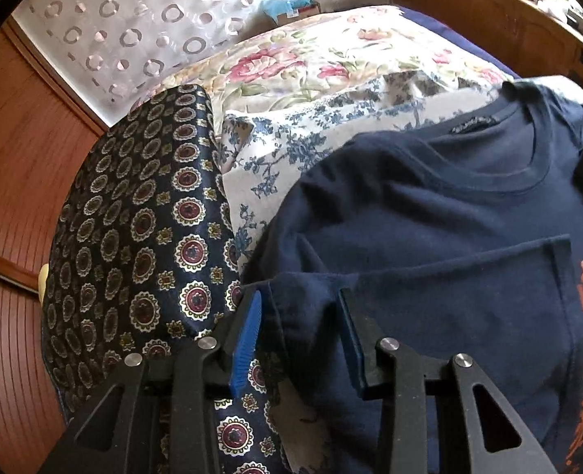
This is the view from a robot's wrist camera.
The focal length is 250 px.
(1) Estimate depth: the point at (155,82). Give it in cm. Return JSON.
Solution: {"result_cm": 134.2}
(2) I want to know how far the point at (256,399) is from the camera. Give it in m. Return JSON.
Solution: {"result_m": 0.087}
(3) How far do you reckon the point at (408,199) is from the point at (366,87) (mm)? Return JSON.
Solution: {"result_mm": 490}
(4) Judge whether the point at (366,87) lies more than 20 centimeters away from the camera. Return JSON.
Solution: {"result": true}
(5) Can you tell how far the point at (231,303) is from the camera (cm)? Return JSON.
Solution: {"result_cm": 10.2}
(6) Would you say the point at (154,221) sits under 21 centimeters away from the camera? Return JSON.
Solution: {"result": true}
